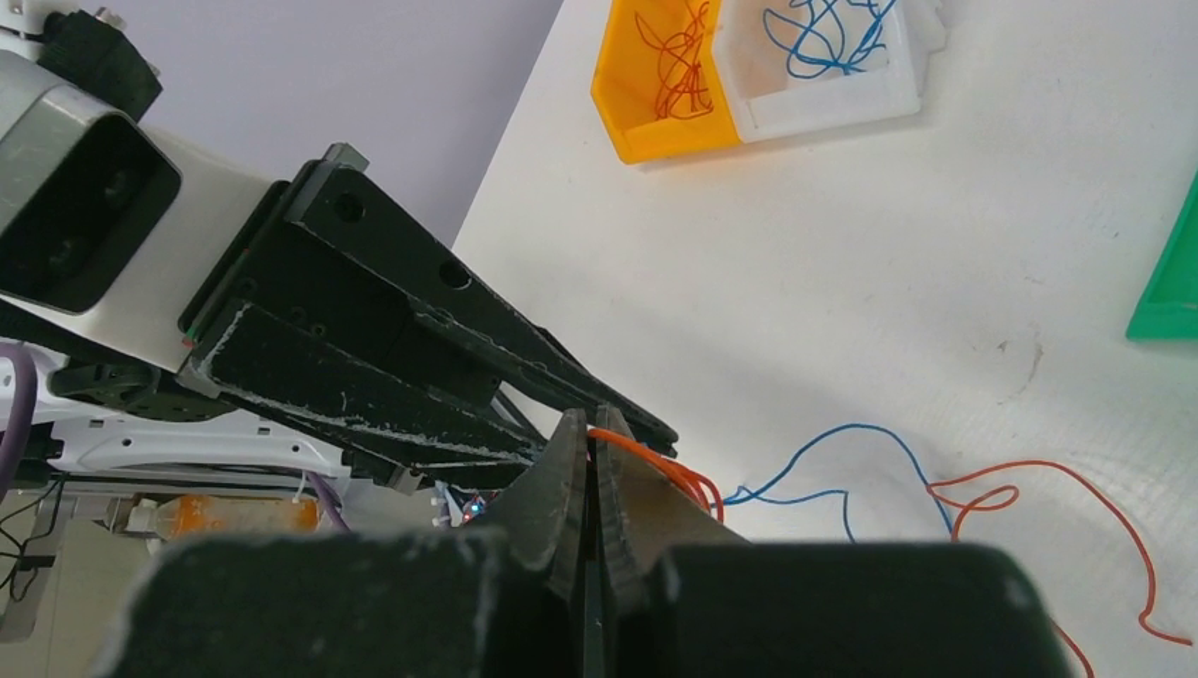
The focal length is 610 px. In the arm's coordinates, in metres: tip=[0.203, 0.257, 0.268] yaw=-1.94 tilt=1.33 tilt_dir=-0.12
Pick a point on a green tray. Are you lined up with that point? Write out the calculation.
Green tray: at (1166, 311)
Where the gripper would land if it went straight down: (945, 493)
Offset right in the picture ≈ 0.105 m
Offset up in the picture ≈ 0.058 m
Picture right, in the arm's axes = (cos(yaw), sin(yaw)) = (cos(-1.94), sin(-1.94)) = (-0.361, -0.933)
Picture up, in the arm's axes = (-sin(yaw), cos(yaw)) = (0.933, -0.361)
Move = offset right · picture right + offset up · picture up = 0.105 · (-0.361, -0.933) + 0.058 · (0.933, -0.361) = (0.016, -0.119) m
Target = tip + move = (0.203, 0.257) + (0.016, -0.119) = (0.219, 0.138) m
Distance to move = √(0.016² + (-0.119)²) = 0.120 m
Lined up (within 0.02 m)? 0.120 ≥ 0.02, so no
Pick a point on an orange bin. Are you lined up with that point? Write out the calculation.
Orange bin: at (654, 85)
Where the gripper would land if it went straight down: (945, 493)
Offset right in the picture ≈ -0.159 m
Offset up in the picture ≈ 0.352 m
Picture right, in the arm's axes = (cos(yaw), sin(yaw)) = (cos(-1.94), sin(-1.94)) = (-0.361, -0.933)
Picture up, in the arm's axes = (-sin(yaw), cos(yaw)) = (0.933, -0.361)
Move = offset right · picture right + offset up · picture up = -0.159 · (-0.361, -0.933) + 0.352 · (0.933, -0.361) = (0.386, 0.021) m
Target = tip + move = (0.203, 0.257) + (0.386, 0.021) = (0.589, 0.278) m
Distance to move = √(0.386² + 0.021²) = 0.387 m
Lined up (within 0.02 m)? 0.387 ≥ 0.02, so no
